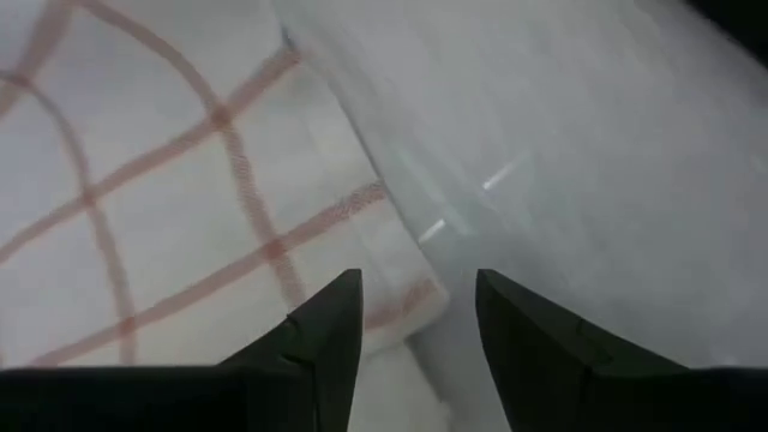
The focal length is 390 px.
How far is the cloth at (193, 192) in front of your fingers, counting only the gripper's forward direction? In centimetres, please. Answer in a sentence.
The approach-axis offset between the TCP and the cloth at (193, 192) is 4.7 cm.
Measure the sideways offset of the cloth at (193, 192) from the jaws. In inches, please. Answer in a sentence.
The sideways correction needed to align the end effector with the cloth at (193, 192) is 3.3 in left.
